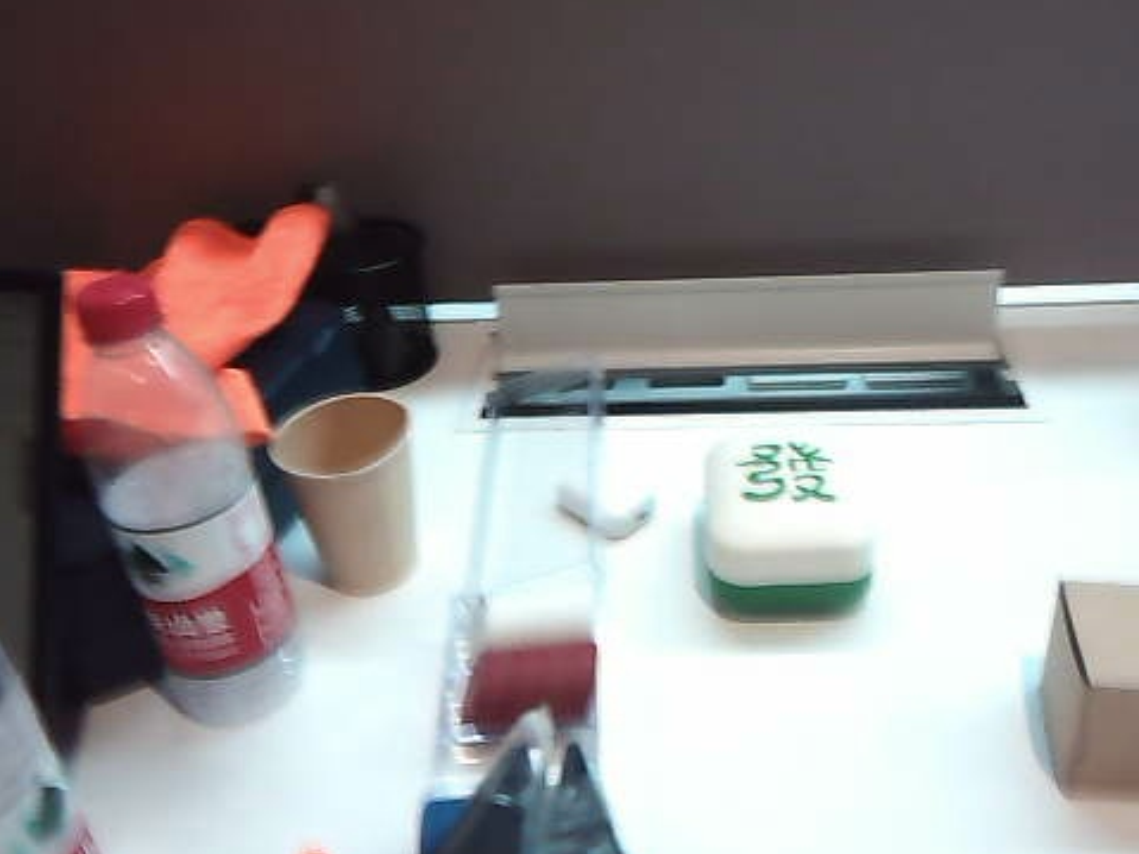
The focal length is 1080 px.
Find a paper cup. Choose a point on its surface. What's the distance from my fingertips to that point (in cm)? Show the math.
Where the fingertips would meet: pixel (539, 787), depth: about 9.5 cm
Paper cup: pixel (343, 448), depth: about 60.2 cm
Forward = object depth - fingertip depth = 60.2 - 9.5 = 50.7 cm
Right of the fingertips: about -15.9 cm
Down from the fingertips: about 1.4 cm
Straight-line distance = sqrt(forward^2 + right^2 + down^2) = sqrt(50.7^2 + (-15.9)^2 + 1.4^2) = 53.2 cm
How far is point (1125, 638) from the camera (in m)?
0.455
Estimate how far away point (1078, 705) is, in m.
0.443
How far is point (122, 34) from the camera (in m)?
0.737
